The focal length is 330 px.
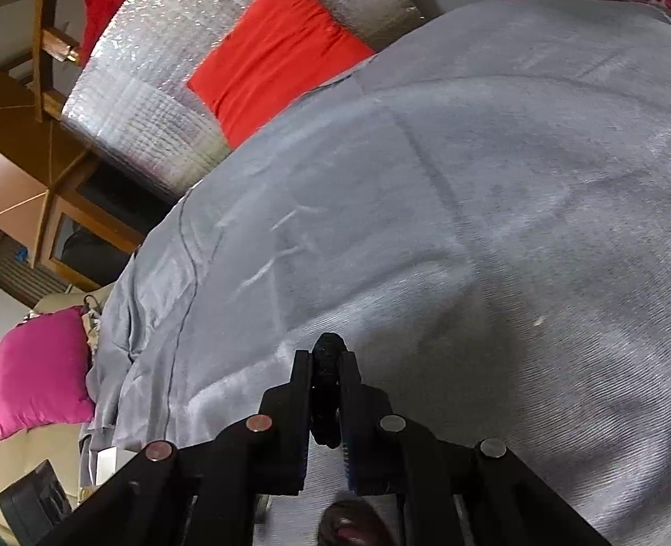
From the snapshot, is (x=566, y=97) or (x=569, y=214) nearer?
(x=569, y=214)

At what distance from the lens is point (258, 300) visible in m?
0.328

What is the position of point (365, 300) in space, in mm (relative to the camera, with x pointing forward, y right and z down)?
(216, 20, 18)

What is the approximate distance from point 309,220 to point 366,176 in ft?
0.250

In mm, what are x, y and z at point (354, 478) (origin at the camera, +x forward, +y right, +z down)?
(63, 5, 46)

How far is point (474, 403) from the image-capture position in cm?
14.1

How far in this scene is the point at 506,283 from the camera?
16.1 cm

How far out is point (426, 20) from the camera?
648 mm

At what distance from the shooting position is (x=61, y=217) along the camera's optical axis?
30.15 inches

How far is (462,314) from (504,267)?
3.6 cm

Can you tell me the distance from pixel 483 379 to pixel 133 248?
1065mm

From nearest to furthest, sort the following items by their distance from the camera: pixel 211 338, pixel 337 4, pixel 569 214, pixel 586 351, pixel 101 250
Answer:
pixel 586 351, pixel 569 214, pixel 211 338, pixel 337 4, pixel 101 250

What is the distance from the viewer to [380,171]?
0.290 meters

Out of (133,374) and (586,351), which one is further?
(133,374)

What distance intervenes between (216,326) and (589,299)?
1.226 ft

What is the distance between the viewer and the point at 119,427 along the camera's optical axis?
1.695 feet

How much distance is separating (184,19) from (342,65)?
0.479m

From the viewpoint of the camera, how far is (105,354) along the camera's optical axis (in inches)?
25.23

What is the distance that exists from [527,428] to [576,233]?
103mm

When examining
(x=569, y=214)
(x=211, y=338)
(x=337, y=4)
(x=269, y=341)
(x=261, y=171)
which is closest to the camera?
(x=569, y=214)

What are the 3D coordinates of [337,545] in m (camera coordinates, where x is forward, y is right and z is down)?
(0.122, 0.003, 0.136)

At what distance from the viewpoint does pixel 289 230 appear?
357 millimetres

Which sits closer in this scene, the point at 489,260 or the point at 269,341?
the point at 489,260
